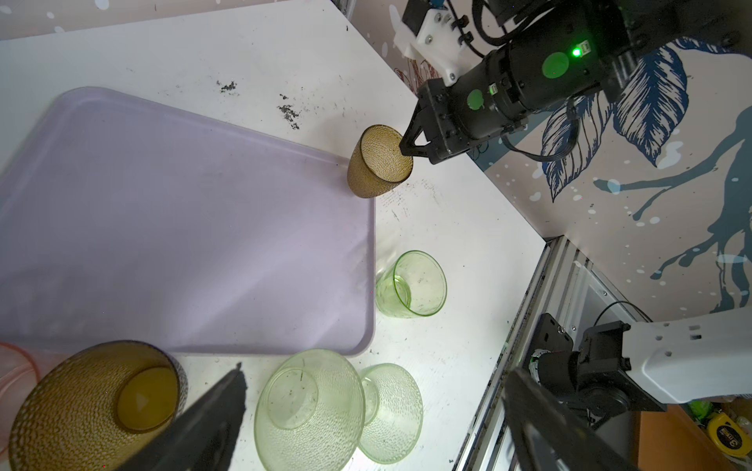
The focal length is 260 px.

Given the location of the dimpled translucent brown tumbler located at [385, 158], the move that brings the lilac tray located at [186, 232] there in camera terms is 22.8 centimeters right, 9.5 centimeters up and 6.2 centimeters forward.
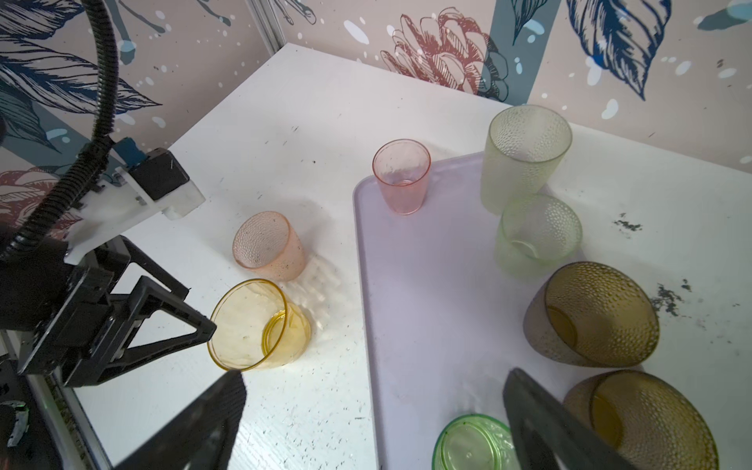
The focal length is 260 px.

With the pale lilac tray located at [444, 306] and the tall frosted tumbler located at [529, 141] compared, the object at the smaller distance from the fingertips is the pale lilac tray.
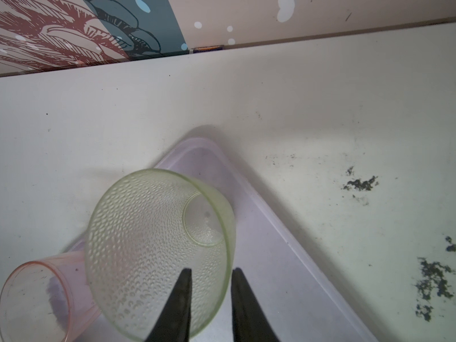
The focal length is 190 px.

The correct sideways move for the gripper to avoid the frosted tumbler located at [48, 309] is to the right.
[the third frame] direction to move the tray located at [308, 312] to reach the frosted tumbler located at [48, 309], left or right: left
